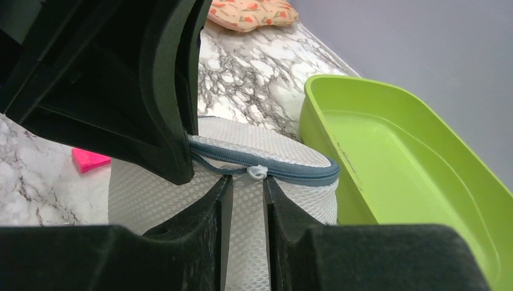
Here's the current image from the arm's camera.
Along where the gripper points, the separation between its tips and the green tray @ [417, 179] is 16.3 centimetres.
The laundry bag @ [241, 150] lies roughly 2.1 centimetres from the fingertips.
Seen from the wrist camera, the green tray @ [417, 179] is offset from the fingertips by 28.7 centimetres to the right.
